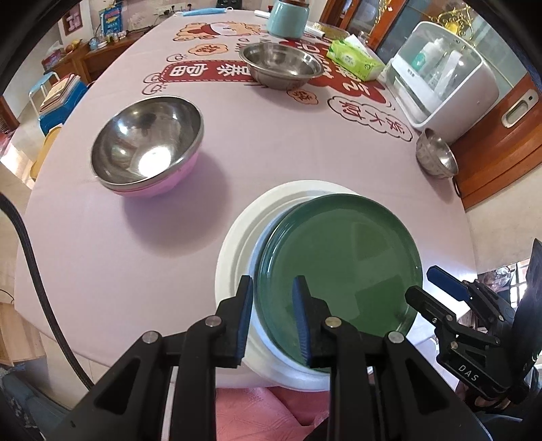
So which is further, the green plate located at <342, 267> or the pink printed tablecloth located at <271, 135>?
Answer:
pink printed tablecloth
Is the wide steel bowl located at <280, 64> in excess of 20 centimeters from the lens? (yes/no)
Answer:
Yes.
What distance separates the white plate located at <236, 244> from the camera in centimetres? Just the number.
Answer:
18.9
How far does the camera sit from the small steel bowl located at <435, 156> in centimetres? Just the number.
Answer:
27.0
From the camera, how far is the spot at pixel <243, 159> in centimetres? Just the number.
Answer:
24.4
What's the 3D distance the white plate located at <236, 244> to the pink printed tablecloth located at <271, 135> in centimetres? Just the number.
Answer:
16.5
